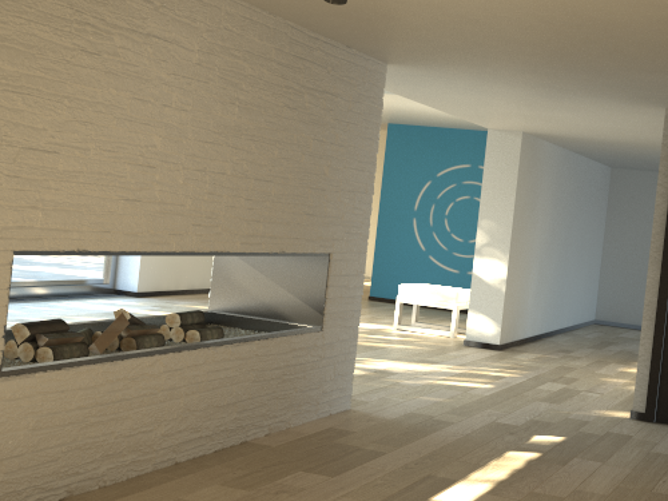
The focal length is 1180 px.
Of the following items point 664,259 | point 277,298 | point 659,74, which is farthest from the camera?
point 664,259

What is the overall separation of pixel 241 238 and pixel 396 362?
389 centimetres

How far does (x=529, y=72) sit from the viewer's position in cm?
631

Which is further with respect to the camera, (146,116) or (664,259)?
(664,259)

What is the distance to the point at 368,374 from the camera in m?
8.14

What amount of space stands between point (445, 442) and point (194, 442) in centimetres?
147

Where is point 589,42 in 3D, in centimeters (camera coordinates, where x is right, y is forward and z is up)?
(110, 505, 90)

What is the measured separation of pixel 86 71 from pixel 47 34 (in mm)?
246

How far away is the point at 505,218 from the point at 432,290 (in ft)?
3.92

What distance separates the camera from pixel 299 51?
5.58 meters

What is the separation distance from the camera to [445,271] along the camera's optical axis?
14.2 metres

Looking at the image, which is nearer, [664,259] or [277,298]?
[277,298]

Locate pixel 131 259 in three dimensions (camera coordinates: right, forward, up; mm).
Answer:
(-2016, 11940, -91)

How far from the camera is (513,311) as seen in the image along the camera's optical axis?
35.4ft

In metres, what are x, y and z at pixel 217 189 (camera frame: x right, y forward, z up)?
(-0.49, 4.99, 0.26)

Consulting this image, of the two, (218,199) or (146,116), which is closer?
(146,116)

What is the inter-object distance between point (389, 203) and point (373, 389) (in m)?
7.18

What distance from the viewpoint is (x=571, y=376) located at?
30.2 feet

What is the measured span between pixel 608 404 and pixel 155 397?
4.09 metres

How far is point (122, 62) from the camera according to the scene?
4.28 m

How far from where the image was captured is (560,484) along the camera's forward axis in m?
5.29

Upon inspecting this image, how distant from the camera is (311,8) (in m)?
5.01

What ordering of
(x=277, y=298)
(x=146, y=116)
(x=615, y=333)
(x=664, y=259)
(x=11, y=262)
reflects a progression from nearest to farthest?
1. (x=11, y=262)
2. (x=146, y=116)
3. (x=277, y=298)
4. (x=664, y=259)
5. (x=615, y=333)
